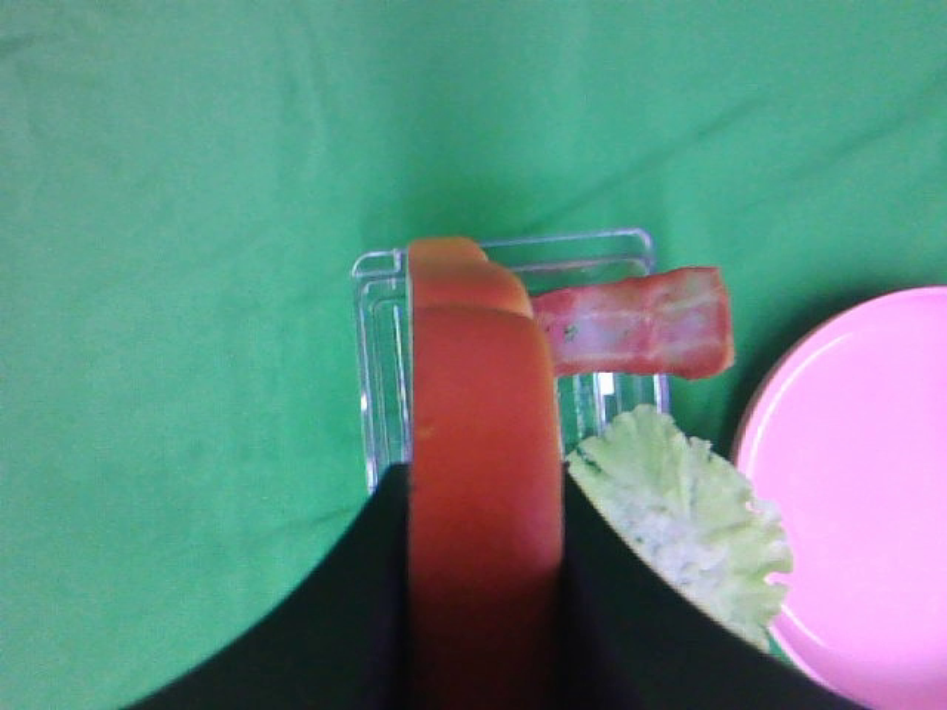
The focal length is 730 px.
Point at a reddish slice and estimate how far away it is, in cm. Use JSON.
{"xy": [662, 321], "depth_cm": 31.2}
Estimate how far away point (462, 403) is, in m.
0.084
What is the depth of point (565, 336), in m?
0.362
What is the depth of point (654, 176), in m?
0.369
